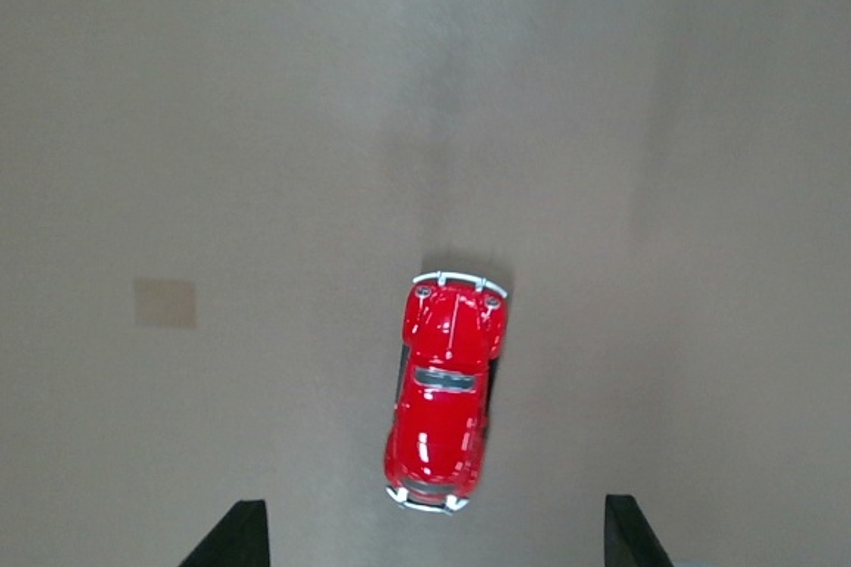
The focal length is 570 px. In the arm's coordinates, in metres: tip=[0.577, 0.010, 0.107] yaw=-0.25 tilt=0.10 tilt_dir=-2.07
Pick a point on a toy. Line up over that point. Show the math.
Toy: pixel (445, 391)
Spot straight below the gripper: (456, 402)
Error right in the image ≈ -0.004 m
Error up in the image ≈ 0.005 m
Image right, in the arm's axes = (cos(yaw), sin(yaw)) = (cos(-0.25), sin(-0.25)) = (0.969, -0.247)
Image up, in the arm's axes = (-sin(yaw), cos(yaw)) = (0.247, 0.969)
Move = error right × image right + error up × image up = -0.004 × (0.969, -0.247) + 0.005 × (0.247, 0.969) = (-0.003, 0.006) m
New position = tip + move = (0.577, 0.010) + (-0.003, 0.006) = (0.574, 0.016) m
Length of the move = √((-0.003)² + 0.006²) = 0.007 m
Already lined up (within 0.02 m)? 0.007 < 0.02, so yes
